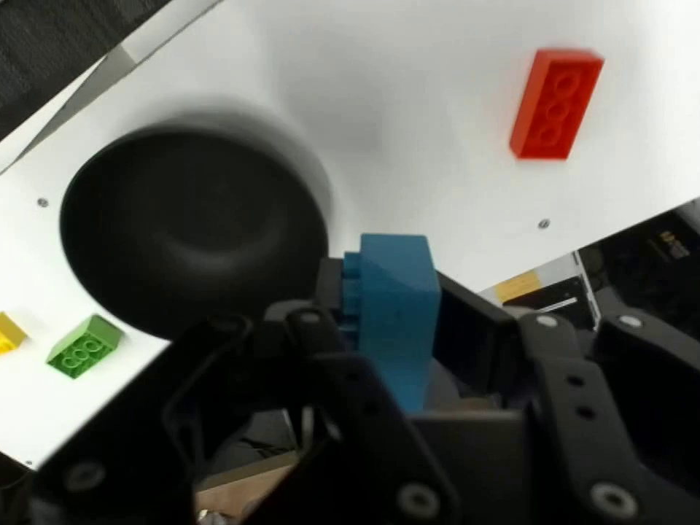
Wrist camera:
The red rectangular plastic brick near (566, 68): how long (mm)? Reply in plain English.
In the real world, the longest dimension of the red rectangular plastic brick near (566, 68) is about 65 millimeters.
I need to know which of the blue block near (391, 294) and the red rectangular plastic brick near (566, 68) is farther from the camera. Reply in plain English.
Comparing the red rectangular plastic brick near (566, 68) and the blue block near (391, 294), the more distant object is the red rectangular plastic brick.
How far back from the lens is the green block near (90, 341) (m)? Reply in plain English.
Looking through the camera, the green block near (90, 341) is about 0.461 meters away.
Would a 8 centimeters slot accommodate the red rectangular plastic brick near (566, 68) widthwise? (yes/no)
Yes
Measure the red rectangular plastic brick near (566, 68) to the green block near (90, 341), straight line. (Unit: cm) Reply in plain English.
The vector from the red rectangular plastic brick near (566, 68) to the green block near (90, 341) has a length of 40.4 centimeters.
